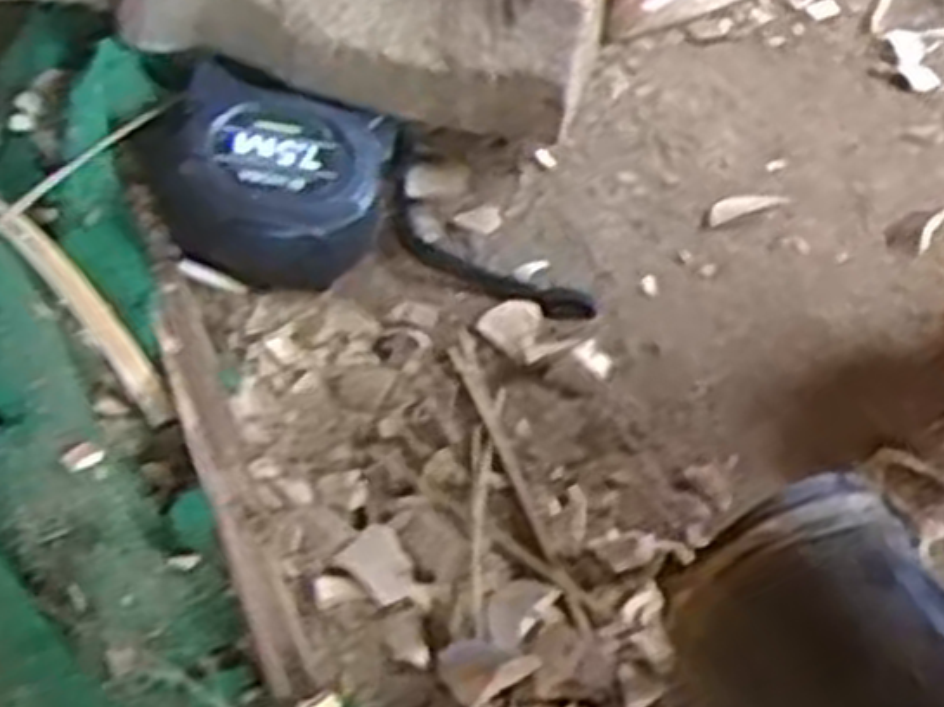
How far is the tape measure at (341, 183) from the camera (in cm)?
53.7
